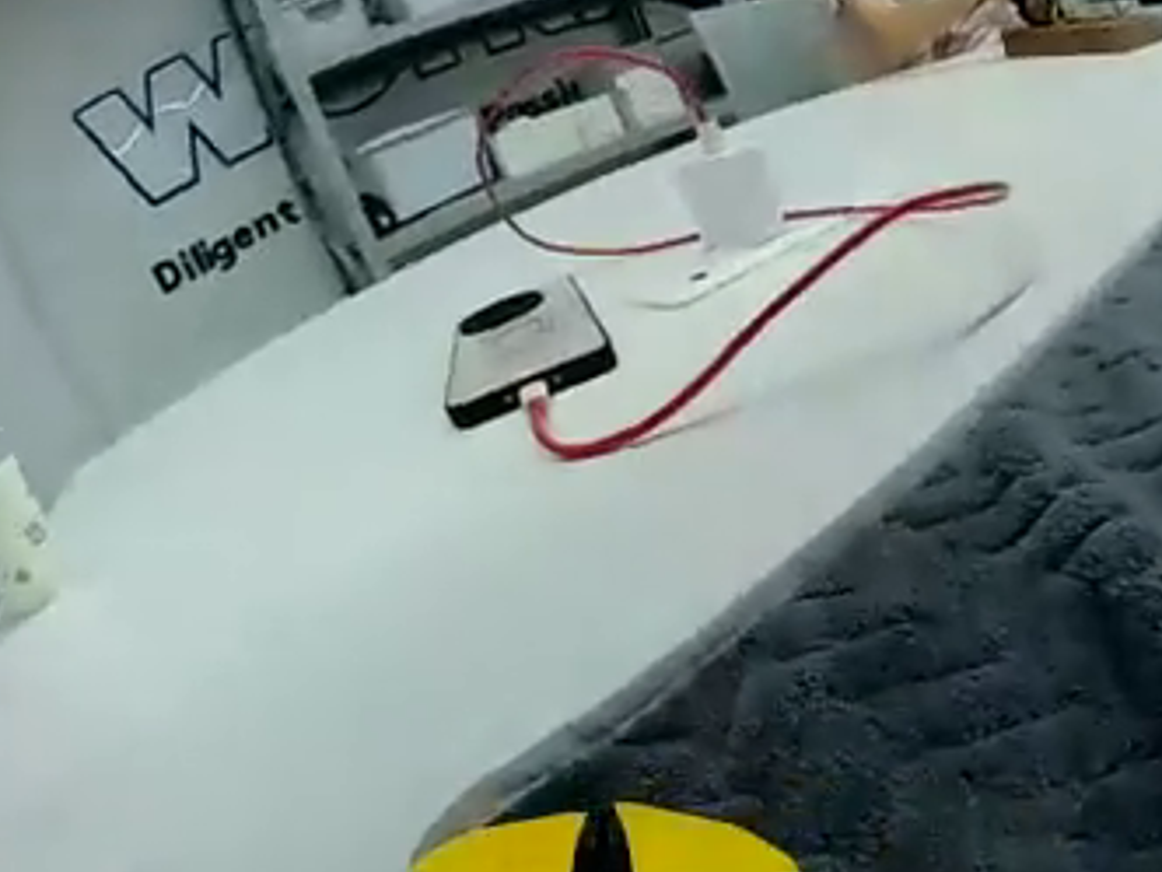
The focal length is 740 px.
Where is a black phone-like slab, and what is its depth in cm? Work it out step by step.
Position in the image: (526, 351)
Edge pixels: (448, 380), (596, 317)
Size in the image = √((596 - 448)² + (380 - 317)²) = 161 px
True size ≈ 7.8 cm
Depth = focal length × true size / size in the image = 740 × 7.8 / 161 = 35.9 cm
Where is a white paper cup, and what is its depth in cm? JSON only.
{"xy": [1, 537], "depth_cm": 33.1}
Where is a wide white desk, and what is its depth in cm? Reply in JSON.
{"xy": [330, 593], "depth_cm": 23.9}
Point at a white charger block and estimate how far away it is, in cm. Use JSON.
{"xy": [733, 201], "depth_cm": 39.1}
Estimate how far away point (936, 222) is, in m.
0.34
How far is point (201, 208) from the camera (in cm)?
206.9
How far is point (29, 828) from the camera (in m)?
0.18
